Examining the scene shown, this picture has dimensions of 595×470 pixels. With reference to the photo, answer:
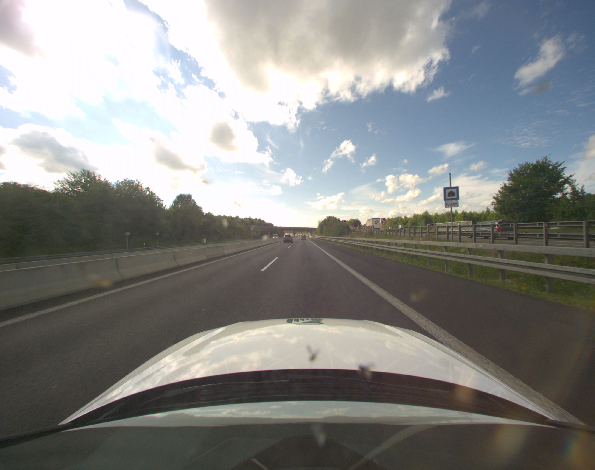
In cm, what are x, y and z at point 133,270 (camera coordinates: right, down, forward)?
(-645, 139, 852)

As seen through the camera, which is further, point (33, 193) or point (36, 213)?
point (33, 193)

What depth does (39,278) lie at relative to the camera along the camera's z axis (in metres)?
5.60

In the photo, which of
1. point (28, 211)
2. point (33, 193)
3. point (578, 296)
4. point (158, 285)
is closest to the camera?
point (578, 296)

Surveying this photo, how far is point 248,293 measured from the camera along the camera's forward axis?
593 centimetres

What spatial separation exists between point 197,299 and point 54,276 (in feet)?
13.6

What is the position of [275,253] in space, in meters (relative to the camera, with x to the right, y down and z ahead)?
(-2.27, 1.68, 19.04)

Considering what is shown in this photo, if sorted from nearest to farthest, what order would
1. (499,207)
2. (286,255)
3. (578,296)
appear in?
1. (578,296)
2. (286,255)
3. (499,207)

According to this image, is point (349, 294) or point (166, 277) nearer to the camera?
point (349, 294)

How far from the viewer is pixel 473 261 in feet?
25.7

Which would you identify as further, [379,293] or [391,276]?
[391,276]

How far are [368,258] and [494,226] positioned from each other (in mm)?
6754

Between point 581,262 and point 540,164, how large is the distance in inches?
1107

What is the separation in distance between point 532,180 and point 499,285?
30.4 m

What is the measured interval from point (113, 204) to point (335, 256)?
33.0 m

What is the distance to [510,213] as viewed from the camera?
28.7m

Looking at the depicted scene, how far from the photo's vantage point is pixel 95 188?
32.5 meters

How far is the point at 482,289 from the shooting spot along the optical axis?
19.7 feet

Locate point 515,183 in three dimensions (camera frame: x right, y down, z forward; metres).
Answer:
(25.91, -6.00, 26.92)

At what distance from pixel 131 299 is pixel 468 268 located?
12.9 meters

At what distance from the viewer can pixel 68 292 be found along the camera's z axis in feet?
19.9

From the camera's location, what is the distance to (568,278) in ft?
16.5

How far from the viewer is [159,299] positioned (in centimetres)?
550
